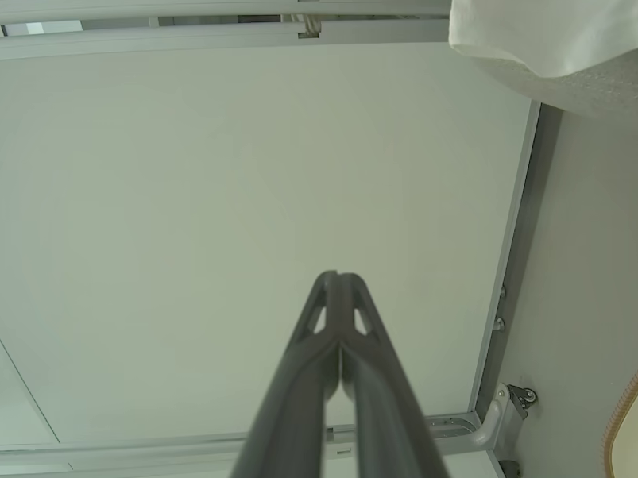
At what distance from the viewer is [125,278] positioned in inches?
33.15

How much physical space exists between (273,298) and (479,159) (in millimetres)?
525

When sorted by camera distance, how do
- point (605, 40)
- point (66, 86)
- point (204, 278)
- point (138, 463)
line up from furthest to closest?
point (138, 463), point (204, 278), point (66, 86), point (605, 40)

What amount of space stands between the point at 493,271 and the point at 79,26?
927 mm

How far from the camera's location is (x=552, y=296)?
0.80 metres

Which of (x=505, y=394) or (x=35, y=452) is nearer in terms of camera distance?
(x=505, y=394)

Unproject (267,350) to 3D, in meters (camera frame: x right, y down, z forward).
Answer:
(-0.126, 0.275, 0.948)

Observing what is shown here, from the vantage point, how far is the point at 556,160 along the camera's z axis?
0.77m

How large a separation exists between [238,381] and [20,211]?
61.2 centimetres

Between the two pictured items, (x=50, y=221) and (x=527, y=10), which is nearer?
(x=527, y=10)

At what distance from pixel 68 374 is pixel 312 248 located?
27.36 inches

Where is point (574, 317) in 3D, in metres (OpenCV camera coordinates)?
(0.495, 0.152, 0.731)

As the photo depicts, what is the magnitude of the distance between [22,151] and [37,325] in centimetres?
40.9

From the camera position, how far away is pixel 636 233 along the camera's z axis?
57.8 centimetres

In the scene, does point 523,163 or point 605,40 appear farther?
point 523,163

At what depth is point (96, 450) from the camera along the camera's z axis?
1.05m

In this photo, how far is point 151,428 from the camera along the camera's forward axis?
41.31 inches

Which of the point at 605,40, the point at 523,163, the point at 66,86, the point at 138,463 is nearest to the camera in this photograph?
the point at 605,40

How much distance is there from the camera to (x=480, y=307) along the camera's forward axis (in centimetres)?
91.9

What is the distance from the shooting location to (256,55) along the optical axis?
66.9cm

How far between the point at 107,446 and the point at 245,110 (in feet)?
3.28

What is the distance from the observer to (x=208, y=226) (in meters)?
0.80

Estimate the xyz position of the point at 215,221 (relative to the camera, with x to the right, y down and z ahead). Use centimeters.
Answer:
(-21.0, -3.5, 79.6)
